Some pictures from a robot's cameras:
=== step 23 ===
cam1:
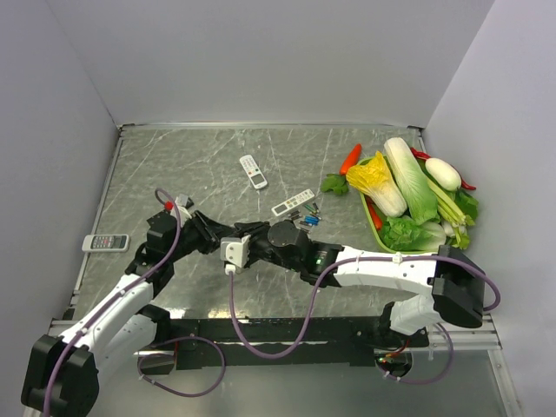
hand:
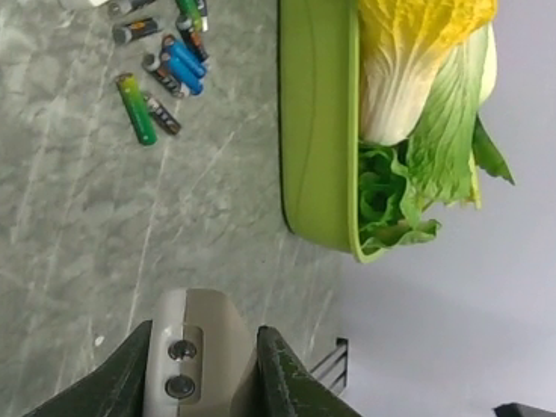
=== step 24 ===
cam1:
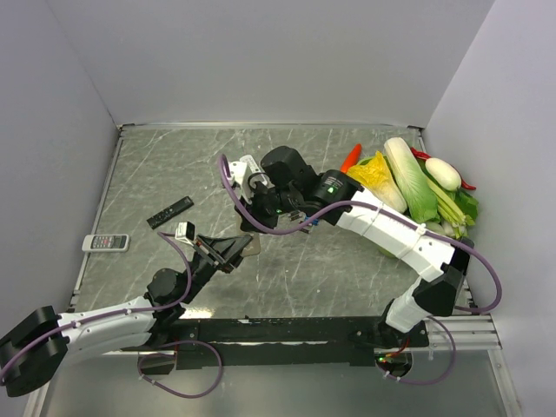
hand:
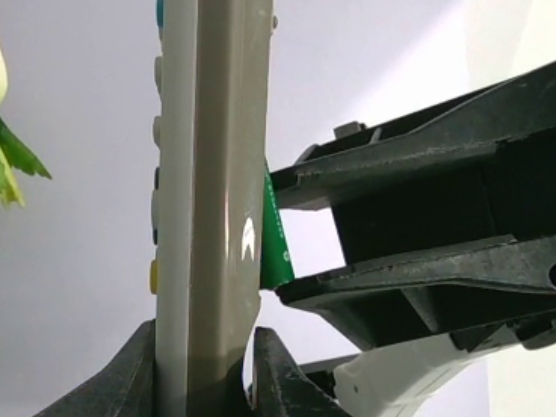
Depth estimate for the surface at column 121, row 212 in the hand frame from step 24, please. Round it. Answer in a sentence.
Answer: From the lens, the surface at column 121, row 212 in the hand frame from step 24 is about 76 centimeters away.
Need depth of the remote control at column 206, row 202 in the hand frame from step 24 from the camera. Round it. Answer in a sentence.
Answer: From where the picture was taken, the remote control at column 206, row 202 in the hand frame from step 24 is about 11 centimeters away.
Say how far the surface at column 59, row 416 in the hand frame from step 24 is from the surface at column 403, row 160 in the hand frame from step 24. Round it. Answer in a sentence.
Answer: The actual distance between the surface at column 59, row 416 in the hand frame from step 24 and the surface at column 403, row 160 in the hand frame from step 24 is close to 11 centimeters.
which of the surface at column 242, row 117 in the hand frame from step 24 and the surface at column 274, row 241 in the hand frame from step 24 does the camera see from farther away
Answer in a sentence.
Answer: Seen from the camera, of the surface at column 242, row 117 in the hand frame from step 24 and the surface at column 274, row 241 in the hand frame from step 24 the further one is the surface at column 274, row 241 in the hand frame from step 24.
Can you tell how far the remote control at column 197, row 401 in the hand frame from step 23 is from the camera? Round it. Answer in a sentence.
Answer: The distance between the lens and the remote control at column 197, row 401 in the hand frame from step 23 is 10 centimeters.
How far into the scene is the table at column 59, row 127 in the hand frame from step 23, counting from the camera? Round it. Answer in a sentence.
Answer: Looking through the camera, the table at column 59, row 127 in the hand frame from step 23 is about 29 centimeters away.
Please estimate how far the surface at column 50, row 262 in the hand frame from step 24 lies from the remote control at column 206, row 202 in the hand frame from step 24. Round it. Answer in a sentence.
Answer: The straight-line distance between the surface at column 50, row 262 in the hand frame from step 24 and the remote control at column 206, row 202 in the hand frame from step 24 is 68 centimeters.
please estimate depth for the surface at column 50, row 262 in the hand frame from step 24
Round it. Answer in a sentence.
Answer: From where the picture was taken, the surface at column 50, row 262 in the hand frame from step 24 is about 73 centimeters away.
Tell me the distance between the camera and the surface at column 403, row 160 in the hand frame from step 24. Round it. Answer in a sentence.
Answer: Seen from the camera, the surface at column 403, row 160 in the hand frame from step 24 lies at a depth of 16 centimeters.
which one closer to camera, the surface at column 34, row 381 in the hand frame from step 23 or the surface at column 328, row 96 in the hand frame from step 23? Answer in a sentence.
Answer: The surface at column 34, row 381 in the hand frame from step 23 and the surface at column 328, row 96 in the hand frame from step 23 differ in depth, and the closer of them is the surface at column 34, row 381 in the hand frame from step 23.
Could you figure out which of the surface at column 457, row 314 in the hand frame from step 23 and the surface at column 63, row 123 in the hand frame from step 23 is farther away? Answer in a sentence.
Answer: As for the surface at column 457, row 314 in the hand frame from step 23 and the surface at column 63, row 123 in the hand frame from step 23, the farther away is the surface at column 457, row 314 in the hand frame from step 23.
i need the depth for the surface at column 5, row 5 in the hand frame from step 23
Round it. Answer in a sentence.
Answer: From the lens, the surface at column 5, row 5 in the hand frame from step 23 is about 26 centimeters away.
